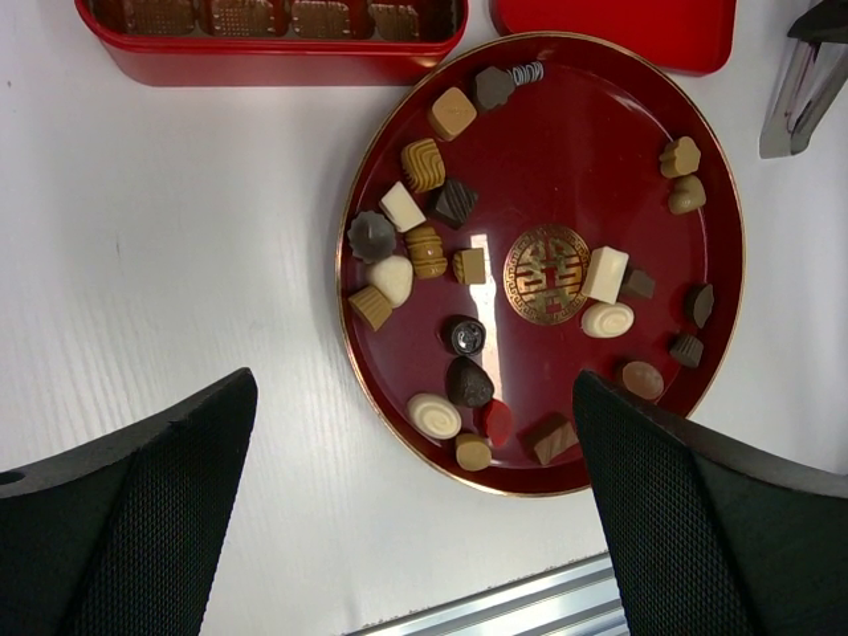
To bring the red lid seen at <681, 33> and the gripper together by moving only the gripper, which way should it go in the camera view: right or left?
A: right B: left
-> A
For the quickest grab of the red lid, should the gripper parked at the right or left edge of the picture be used?
A: right B: left
-> A
Starting from the middle of the photo, should the arm slide right or left to touch the red plate seen at <563, 158>?
A: right B: left
-> A
